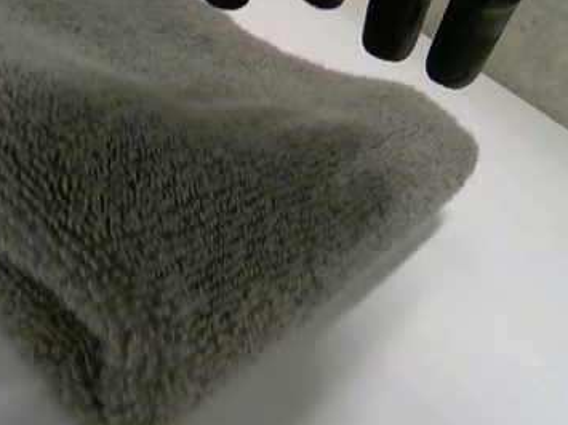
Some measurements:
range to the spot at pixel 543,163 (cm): 55
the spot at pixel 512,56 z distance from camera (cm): 67
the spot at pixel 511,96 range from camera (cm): 65
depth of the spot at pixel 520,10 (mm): 661
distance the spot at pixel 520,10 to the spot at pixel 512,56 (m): 0.05
